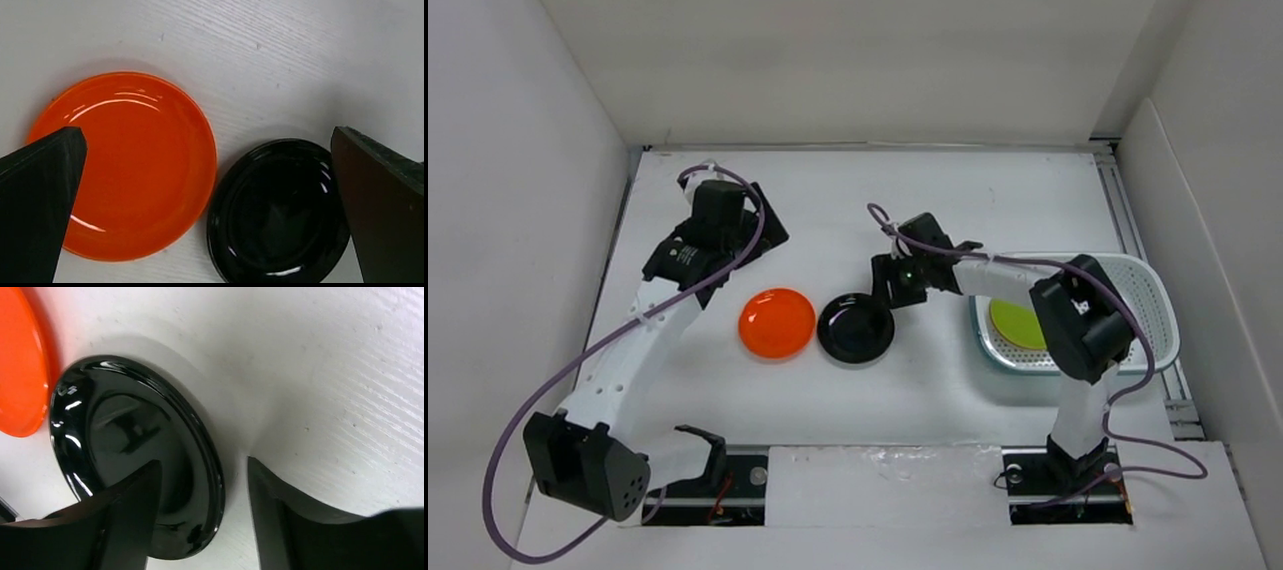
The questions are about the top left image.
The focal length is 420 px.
[request] What's the approach-axis offset to the orange plate at (123, 164) from the fingertips?
[reply] 87 mm
[request] In this picture, the orange plate at (123, 164) is left of the gripper or right?
[reply] left
